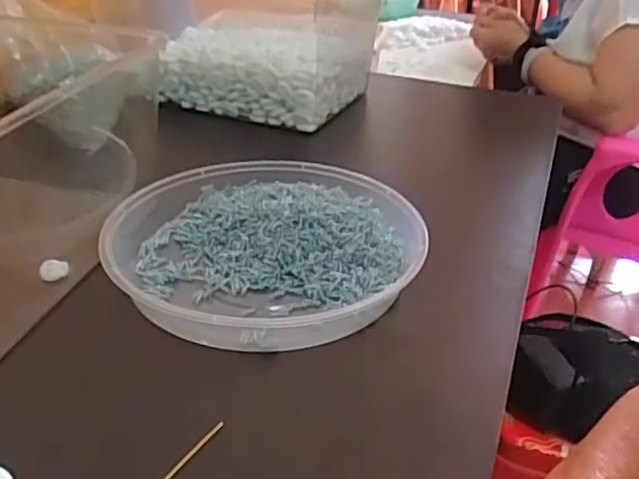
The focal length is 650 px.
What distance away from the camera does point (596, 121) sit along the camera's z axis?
1.077 m

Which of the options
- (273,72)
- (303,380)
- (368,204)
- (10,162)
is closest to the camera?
(303,380)

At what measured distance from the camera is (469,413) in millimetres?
382

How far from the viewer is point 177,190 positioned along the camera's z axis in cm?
56.9

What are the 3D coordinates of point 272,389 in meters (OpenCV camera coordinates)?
(-0.029, 0.092, 0.395)

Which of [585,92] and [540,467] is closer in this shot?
[540,467]

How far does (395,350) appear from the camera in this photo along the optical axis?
1.424 feet

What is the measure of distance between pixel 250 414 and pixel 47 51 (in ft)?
1.630

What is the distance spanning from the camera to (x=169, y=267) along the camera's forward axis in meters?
0.502

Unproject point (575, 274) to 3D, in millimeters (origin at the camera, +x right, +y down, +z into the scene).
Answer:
(751, 102, 1869)

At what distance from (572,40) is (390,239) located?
2.642 feet

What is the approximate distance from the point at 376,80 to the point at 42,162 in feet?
1.414

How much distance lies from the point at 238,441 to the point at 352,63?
54.7 cm

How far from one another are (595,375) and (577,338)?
48 mm

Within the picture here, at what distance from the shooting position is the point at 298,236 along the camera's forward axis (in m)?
0.504

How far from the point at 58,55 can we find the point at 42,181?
144 millimetres

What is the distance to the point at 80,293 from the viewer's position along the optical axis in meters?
0.450

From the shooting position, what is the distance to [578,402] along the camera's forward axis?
0.750 meters

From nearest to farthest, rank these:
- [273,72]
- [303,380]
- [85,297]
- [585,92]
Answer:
[303,380]
[85,297]
[273,72]
[585,92]

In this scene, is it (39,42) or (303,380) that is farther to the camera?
(39,42)

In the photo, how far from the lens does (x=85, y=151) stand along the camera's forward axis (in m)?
0.693

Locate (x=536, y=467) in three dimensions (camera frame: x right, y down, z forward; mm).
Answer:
(256, 270, 741)
